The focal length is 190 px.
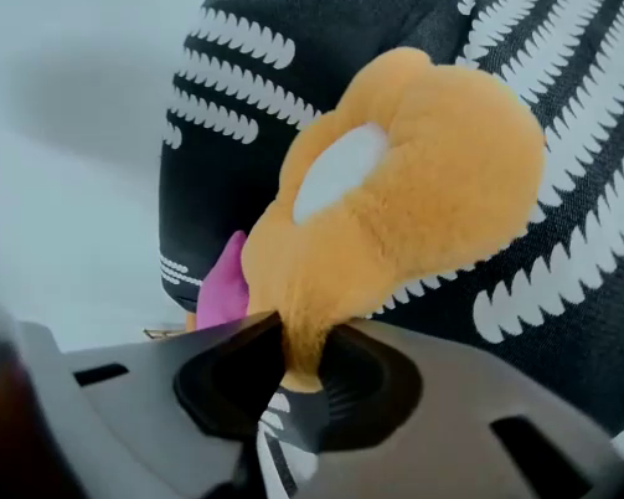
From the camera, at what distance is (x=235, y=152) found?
29.2 centimetres

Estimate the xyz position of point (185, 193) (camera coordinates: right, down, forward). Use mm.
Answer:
(-282, -119, 351)

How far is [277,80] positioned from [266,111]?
0.172 ft

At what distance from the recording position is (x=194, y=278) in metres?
0.63

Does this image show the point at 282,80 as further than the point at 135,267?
No

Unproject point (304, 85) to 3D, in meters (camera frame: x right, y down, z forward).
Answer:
(-0.008, -0.243, 0.215)

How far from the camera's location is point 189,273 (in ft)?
1.97

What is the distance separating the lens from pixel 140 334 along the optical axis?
3.185 ft

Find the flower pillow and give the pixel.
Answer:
(398, 194)

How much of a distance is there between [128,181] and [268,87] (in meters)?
0.42

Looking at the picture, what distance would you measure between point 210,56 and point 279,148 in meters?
0.19

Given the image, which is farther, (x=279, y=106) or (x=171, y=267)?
(x=171, y=267)

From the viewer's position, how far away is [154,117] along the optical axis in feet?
0.79

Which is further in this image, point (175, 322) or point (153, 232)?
point (175, 322)

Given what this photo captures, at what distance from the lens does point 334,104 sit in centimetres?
24.5

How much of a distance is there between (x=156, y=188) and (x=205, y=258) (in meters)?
0.25

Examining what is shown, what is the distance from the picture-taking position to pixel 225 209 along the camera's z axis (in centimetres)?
39.8

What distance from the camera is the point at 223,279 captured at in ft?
1.35
